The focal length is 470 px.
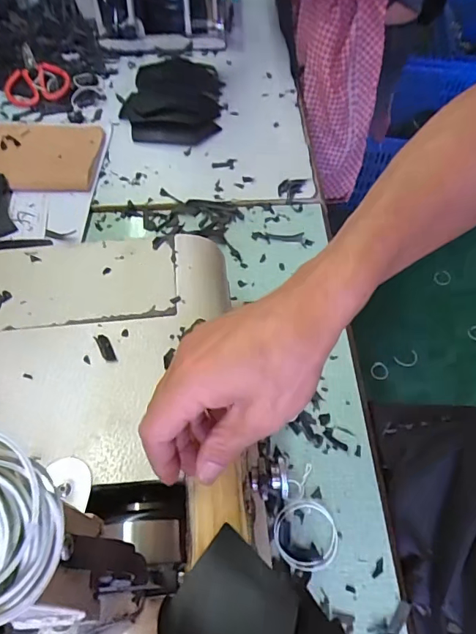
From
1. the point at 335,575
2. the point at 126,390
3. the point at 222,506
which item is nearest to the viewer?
the point at 222,506

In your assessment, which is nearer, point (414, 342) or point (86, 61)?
point (86, 61)

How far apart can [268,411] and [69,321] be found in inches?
8.48

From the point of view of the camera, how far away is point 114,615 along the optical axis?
0.865ft

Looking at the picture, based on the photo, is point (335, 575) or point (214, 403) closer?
point (214, 403)

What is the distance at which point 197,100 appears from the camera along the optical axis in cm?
85.4

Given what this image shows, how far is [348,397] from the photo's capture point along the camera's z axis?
502 millimetres

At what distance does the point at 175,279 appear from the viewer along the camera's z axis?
41.0 cm

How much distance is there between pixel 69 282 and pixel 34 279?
33 mm

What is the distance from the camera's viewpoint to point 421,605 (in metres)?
0.41

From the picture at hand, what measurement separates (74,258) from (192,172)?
0.35m

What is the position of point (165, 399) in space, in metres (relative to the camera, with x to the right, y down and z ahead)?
(-0.041, 0.047, 0.264)

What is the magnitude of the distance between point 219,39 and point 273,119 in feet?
1.13

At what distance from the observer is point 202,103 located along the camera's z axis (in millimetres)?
849

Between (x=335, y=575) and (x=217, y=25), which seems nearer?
(x=335, y=575)

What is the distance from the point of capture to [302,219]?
661 millimetres

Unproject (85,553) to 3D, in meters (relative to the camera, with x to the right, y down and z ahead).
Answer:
(-0.064, 0.099, 0.195)

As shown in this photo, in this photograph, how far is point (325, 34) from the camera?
0.86m

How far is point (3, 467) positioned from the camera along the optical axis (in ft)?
0.47

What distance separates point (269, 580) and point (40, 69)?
3.256 feet

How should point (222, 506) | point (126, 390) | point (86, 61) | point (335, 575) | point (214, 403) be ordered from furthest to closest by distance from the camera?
1. point (86, 61)
2. point (335, 575)
3. point (126, 390)
4. point (222, 506)
5. point (214, 403)

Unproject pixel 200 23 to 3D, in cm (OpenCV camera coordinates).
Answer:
(-8.3, -64.7, 102.5)

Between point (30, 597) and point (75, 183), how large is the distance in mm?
658
